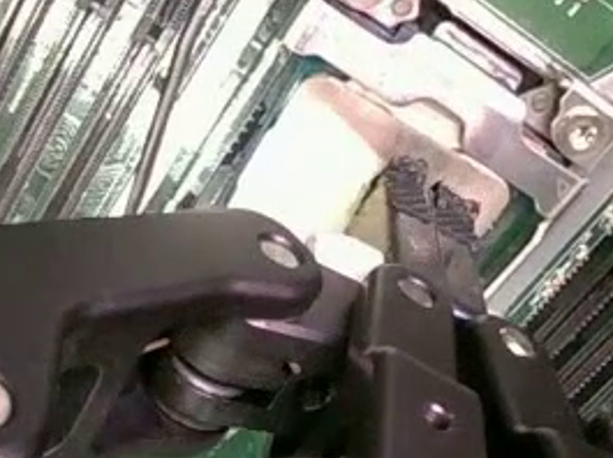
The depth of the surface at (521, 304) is 18.1 centimeters.
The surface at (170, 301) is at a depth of 9.6 centimeters.
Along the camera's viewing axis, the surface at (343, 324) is 11.6 centimeters out.
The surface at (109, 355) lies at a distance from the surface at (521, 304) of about 10.7 centimeters.
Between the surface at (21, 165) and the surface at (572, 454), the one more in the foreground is the surface at (572, 454).
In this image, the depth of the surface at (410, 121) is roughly 15.9 centimeters.
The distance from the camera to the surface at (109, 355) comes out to 9.5 centimeters.
